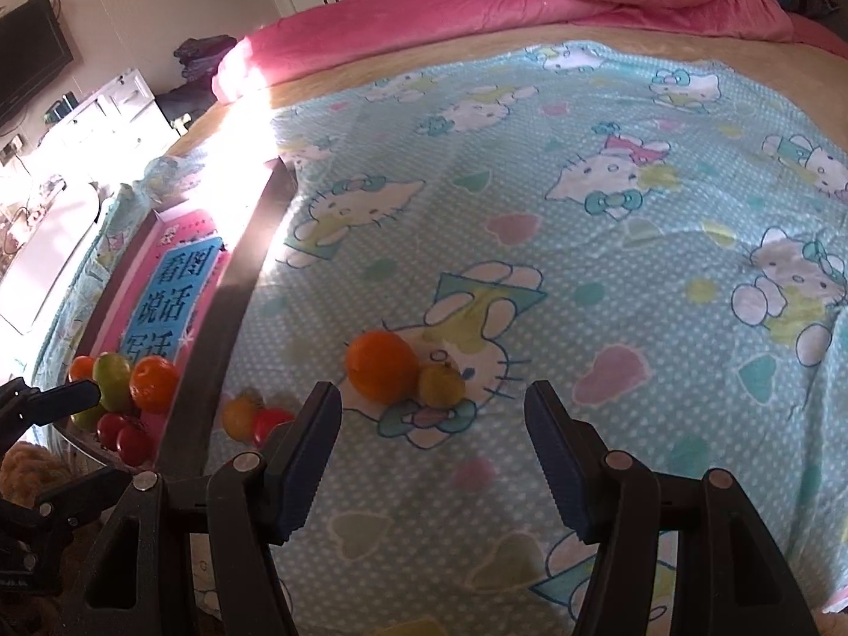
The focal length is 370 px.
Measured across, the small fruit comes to 2.3 cm.
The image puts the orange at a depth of 17.0 cm.
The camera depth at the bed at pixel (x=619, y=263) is 19.4 cm.
